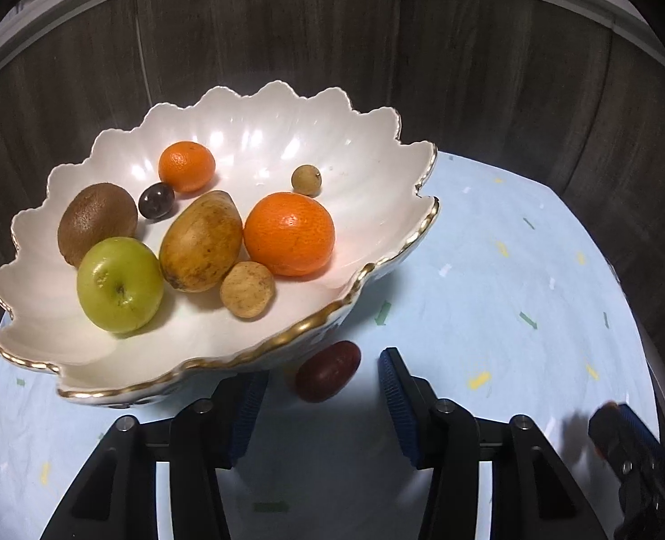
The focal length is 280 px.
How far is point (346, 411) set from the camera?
11.0cm

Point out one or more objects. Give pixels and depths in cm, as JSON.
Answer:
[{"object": "kiwi", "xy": [96, 220], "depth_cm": 11.8}, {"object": "brown pear-like fruit", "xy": [201, 241], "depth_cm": 10.3}, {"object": "dark red fruit", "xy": [326, 371], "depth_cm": 10.9}, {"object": "green apple", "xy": [119, 284], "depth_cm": 9.6}, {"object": "white scalloped bowl", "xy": [371, 167], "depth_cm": 17.6}]

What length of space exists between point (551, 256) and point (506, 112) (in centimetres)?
25.2

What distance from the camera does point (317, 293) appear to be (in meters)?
0.122

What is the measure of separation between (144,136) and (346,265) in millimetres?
234

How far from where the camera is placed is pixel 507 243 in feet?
0.608

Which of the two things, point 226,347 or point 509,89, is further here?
point 509,89

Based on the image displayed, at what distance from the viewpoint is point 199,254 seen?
4.03 inches

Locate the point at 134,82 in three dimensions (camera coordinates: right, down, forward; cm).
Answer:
(-27.2, -26.9, 24.4)

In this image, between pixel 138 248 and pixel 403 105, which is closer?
pixel 138 248

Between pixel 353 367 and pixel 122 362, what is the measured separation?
105mm

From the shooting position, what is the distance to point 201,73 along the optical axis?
29.5cm

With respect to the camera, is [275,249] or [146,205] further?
[146,205]

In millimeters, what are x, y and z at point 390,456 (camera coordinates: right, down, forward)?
(25, 78, 96)

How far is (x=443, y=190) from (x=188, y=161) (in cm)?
21.2

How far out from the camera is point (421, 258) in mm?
170

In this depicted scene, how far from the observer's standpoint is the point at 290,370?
12.1cm

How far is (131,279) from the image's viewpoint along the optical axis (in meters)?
0.100
